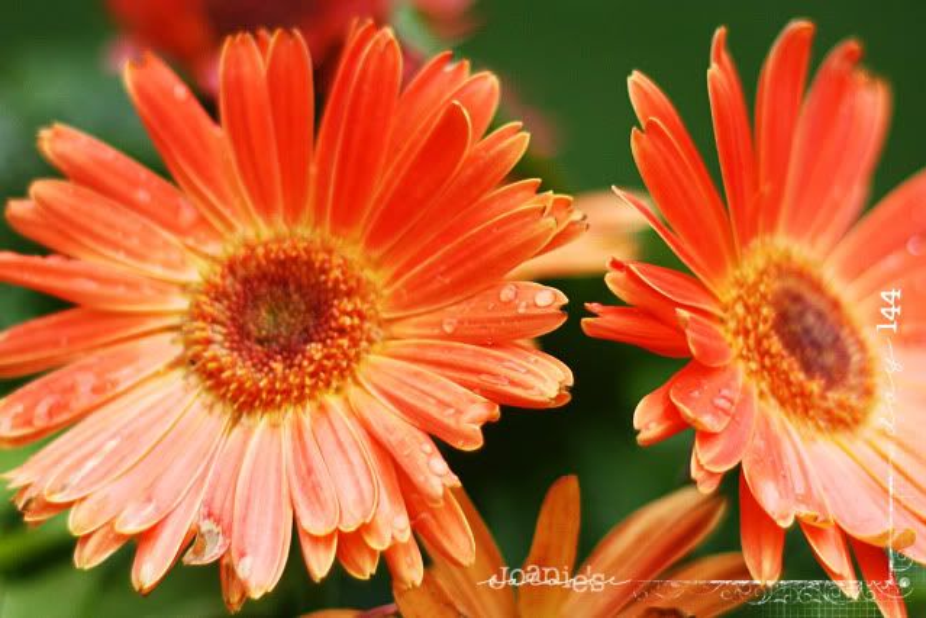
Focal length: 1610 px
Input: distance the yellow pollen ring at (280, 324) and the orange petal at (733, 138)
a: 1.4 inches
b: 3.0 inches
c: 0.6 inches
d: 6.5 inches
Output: b
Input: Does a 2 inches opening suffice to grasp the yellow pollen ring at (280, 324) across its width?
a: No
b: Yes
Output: b
